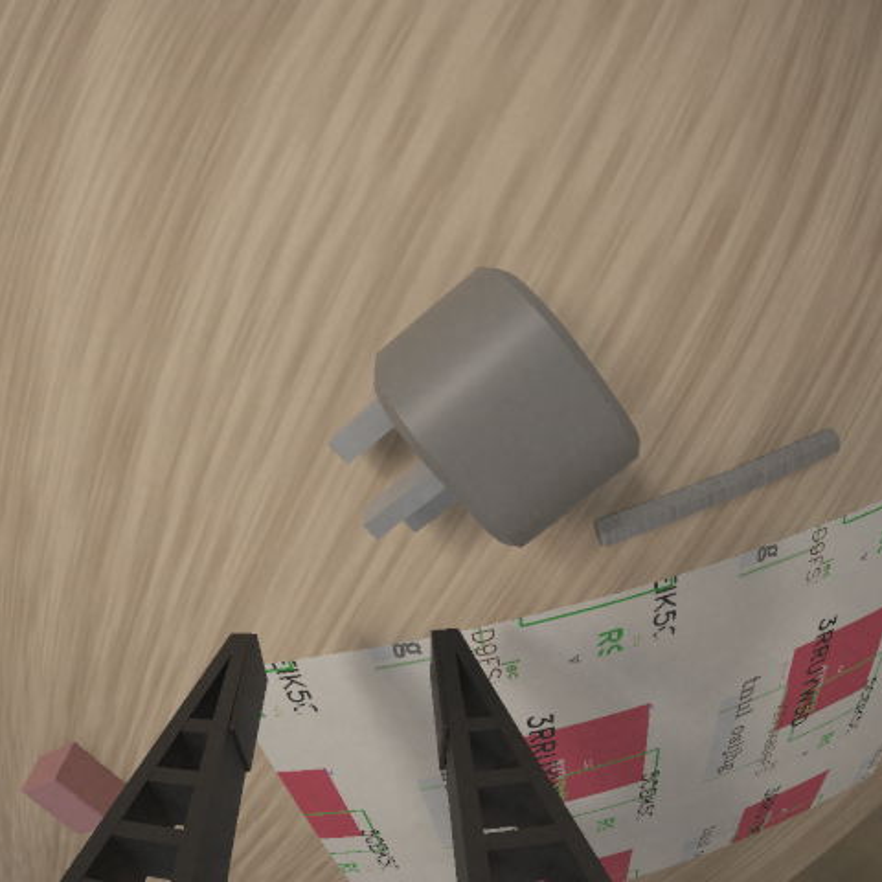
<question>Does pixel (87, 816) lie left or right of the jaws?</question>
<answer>left</answer>
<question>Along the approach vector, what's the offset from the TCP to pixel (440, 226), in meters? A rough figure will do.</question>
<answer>0.04</answer>
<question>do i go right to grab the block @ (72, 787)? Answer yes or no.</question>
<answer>No</answer>
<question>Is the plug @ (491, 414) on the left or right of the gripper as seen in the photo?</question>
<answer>right</answer>
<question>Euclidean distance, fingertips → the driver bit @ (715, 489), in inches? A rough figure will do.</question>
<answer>4</answer>
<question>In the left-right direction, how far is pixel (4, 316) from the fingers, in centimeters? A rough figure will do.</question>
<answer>left by 9</answer>
